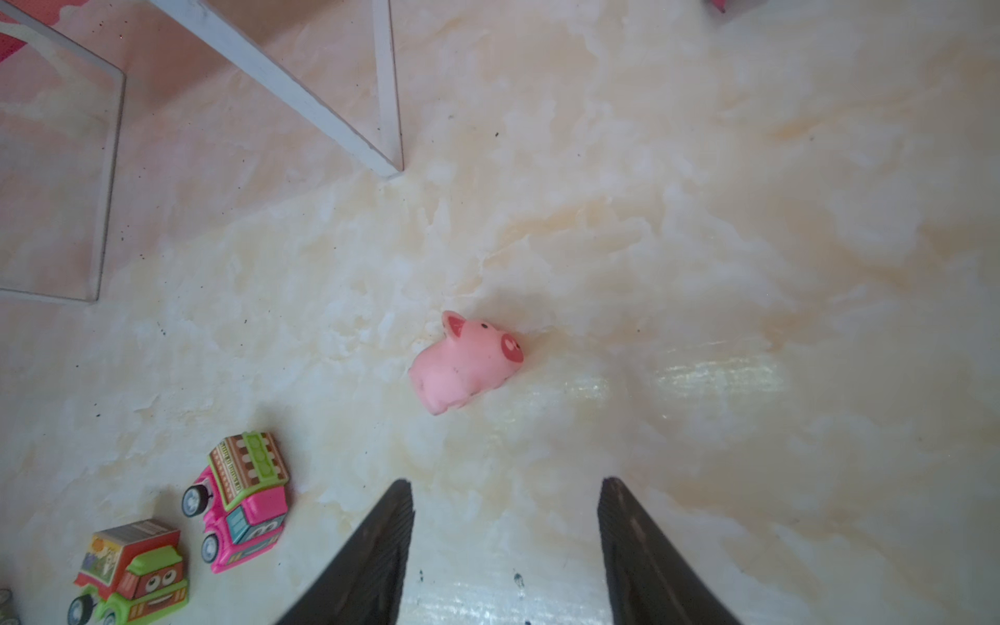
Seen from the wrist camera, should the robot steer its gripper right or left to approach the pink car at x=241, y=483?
left

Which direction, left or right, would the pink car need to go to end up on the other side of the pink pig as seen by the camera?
right

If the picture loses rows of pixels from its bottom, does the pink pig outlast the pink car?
yes

